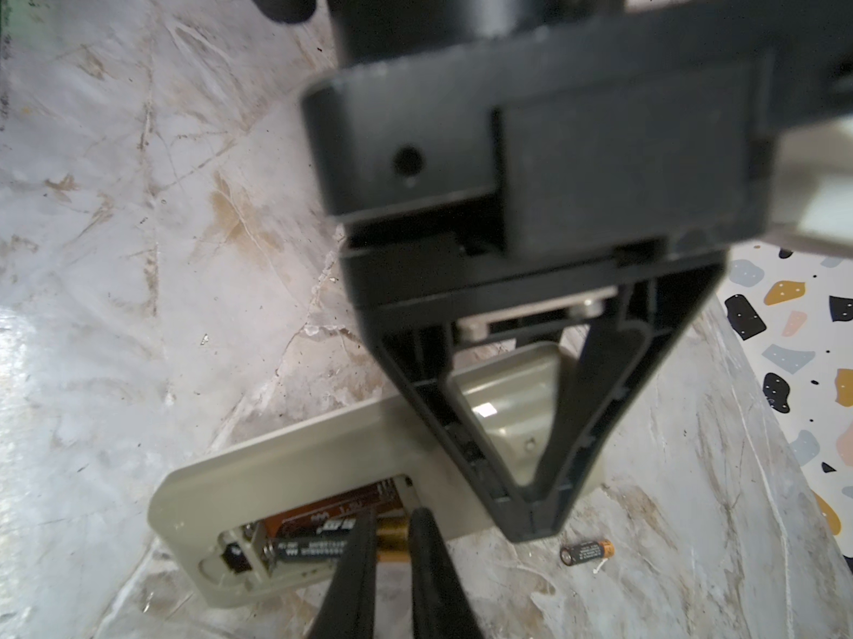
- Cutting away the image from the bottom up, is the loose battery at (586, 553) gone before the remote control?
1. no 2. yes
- 2
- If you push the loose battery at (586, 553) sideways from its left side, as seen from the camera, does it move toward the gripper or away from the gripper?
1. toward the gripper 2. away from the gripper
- 2
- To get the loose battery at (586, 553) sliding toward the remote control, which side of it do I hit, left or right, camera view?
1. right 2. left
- 1
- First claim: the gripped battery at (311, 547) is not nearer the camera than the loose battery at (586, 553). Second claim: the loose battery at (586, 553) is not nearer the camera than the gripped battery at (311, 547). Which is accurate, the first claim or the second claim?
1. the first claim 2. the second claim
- 2
